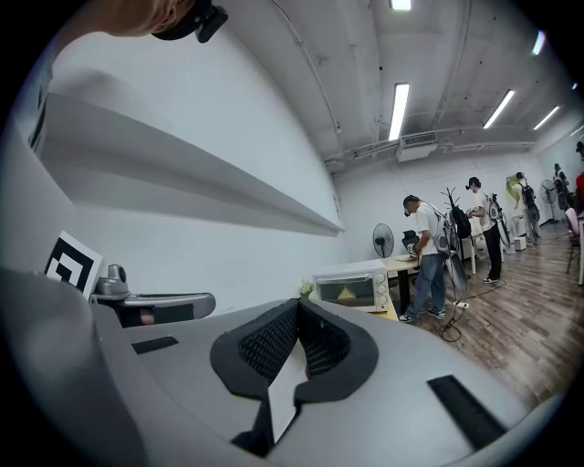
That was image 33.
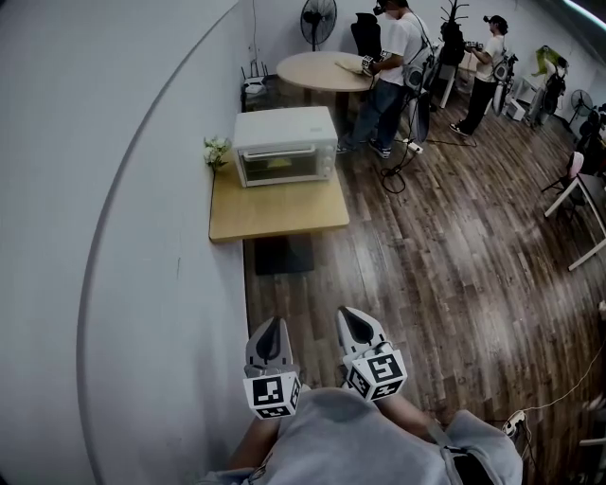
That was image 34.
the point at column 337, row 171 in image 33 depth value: 3.6 metres
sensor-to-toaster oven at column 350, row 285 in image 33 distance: 0.7 metres
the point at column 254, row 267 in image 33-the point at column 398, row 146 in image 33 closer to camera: the point at column 254, row 267 in image 33
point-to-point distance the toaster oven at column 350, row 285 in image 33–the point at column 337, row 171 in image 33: 3.6 metres
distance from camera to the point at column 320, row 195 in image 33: 1.6 metres
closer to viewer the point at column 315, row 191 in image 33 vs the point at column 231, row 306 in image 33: the point at column 231, row 306 in image 33
